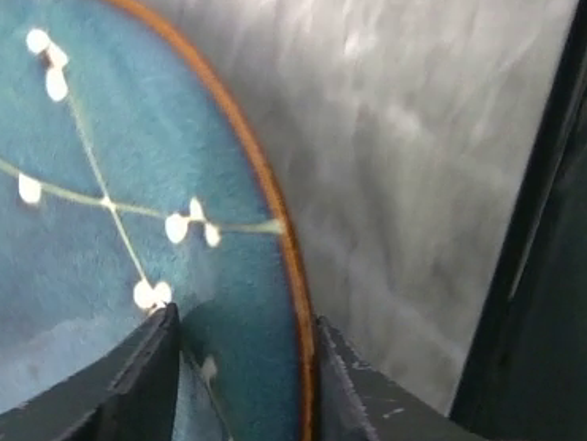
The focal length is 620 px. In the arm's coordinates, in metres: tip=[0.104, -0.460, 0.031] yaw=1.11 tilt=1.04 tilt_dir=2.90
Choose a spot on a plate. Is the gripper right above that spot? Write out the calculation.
Plate: at (16, 168)
Spot straight below the gripper: (246, 326)
Offset right in the picture ≈ -0.076 m
Offset up in the picture ≈ 0.046 m
Picture right, in the arm's axes = (cos(yaw), sin(yaw)) = (cos(1.11), sin(1.11)) = (0.445, 0.896)
Picture up, in the arm's axes = (-sin(yaw), cos(yaw)) = (-0.896, 0.445)
Move = offset right × picture right + offset up × picture up = -0.076 × (0.445, 0.896) + 0.046 × (-0.896, 0.445) = (-0.075, -0.048) m
Goal = tip + move = (0.104, -0.460) + (-0.075, -0.048) = (0.029, -0.508) m
Distance to move = √((-0.075)² + (-0.048)²) = 0.089 m
Lined up (within 0.02 m)? 0.089 ≥ 0.02, so no
